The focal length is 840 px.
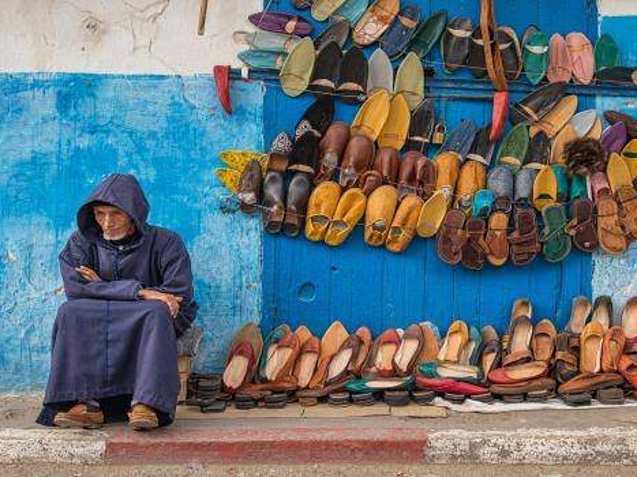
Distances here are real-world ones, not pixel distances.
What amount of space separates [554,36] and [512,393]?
2.08m

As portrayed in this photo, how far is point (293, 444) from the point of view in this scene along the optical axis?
159 inches

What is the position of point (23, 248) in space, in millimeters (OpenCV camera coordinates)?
(-1685, 59, 4872)

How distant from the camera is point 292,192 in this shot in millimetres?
4775

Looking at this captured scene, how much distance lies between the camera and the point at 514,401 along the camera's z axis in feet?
14.9

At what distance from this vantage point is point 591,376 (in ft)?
14.9

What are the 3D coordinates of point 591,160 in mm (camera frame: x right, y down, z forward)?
(1564, -450, 4750)

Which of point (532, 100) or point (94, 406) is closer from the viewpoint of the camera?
point (94, 406)

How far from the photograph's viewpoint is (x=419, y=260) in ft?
16.1

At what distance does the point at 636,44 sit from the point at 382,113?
155 cm

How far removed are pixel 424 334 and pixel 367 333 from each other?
1.09 feet

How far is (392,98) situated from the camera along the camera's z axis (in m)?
4.86

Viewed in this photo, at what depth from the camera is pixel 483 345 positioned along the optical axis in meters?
4.77

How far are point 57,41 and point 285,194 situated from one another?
1.56 m

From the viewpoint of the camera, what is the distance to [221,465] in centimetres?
403

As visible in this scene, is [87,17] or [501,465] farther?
[87,17]

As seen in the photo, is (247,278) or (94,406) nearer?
(94,406)

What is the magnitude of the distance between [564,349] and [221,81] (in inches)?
95.5

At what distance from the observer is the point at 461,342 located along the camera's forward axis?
4.80m

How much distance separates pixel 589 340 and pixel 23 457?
3024mm

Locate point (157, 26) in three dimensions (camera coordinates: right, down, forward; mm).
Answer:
(-917, -1210, 4826)
